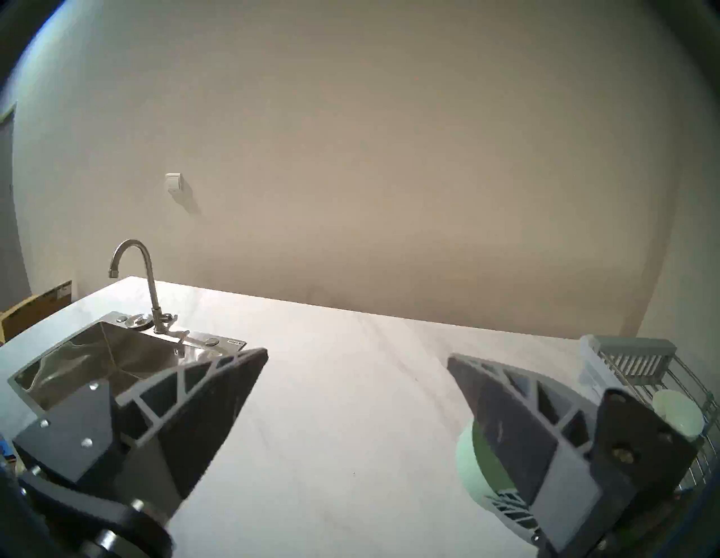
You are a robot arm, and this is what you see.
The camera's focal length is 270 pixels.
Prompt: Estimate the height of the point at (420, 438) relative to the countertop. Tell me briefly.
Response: It's 0.0 centimeters up.

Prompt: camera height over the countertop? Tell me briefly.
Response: The camera is at 45.5 centimeters.

